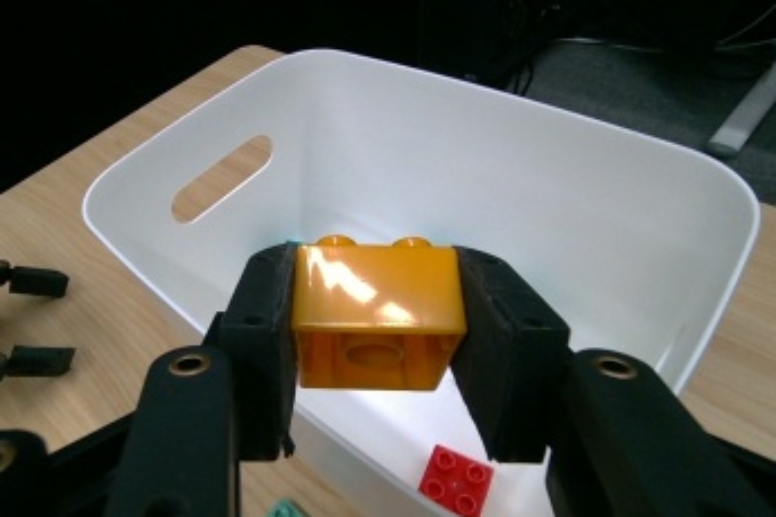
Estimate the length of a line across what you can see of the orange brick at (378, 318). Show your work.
Physical span ≈ 3.0 cm
Endpoints: (377, 390), (380, 248)
Span in pixels = √((380 − 377)² + (390 − 248)²) = 142 px
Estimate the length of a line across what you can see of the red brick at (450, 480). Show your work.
Physical span ≈ 3.1 cm
Endpoints: (424, 470), (485, 495)
Span in pixels = √((485 − 424)² + (495 − 470)²) = 66 px
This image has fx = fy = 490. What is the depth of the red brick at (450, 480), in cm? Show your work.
Depth = focal length × physical span ÷ span in pixels = 490 × 3.1 ÷ 66 = 23.0 cm
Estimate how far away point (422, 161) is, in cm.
30.6
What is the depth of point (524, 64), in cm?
165.8
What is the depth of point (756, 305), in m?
0.309
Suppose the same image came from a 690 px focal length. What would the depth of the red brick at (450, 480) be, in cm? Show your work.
Depth = focal length × physical span ÷ span in pixels = 690 × 3.1 ÷ 66 = 32.4 cm
